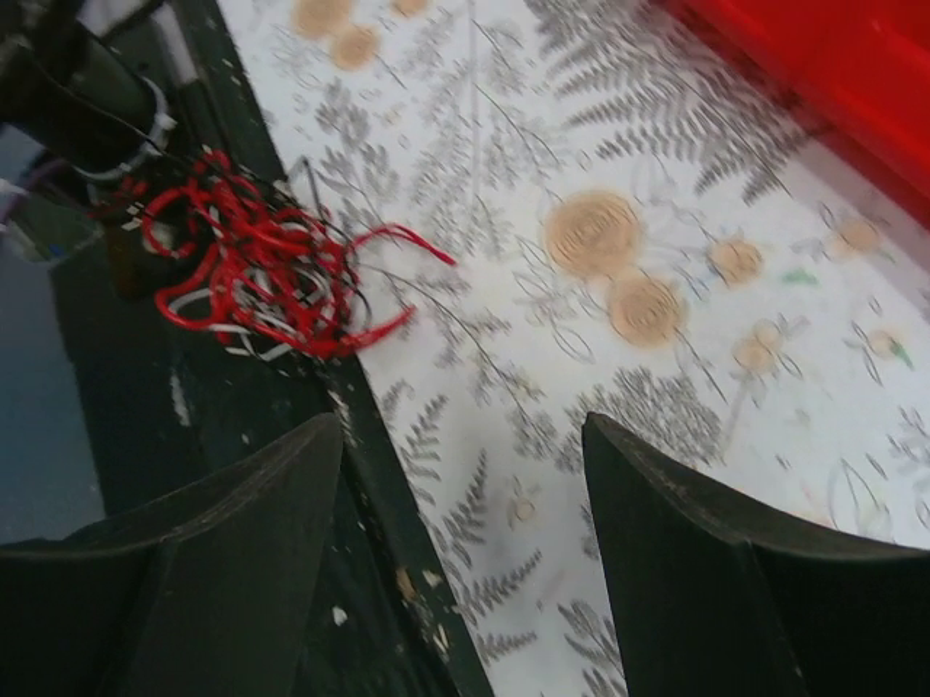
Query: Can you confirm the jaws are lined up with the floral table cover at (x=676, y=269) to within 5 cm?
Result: No.
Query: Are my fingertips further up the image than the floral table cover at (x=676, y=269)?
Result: No.
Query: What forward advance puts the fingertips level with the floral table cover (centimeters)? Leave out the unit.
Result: 9.0
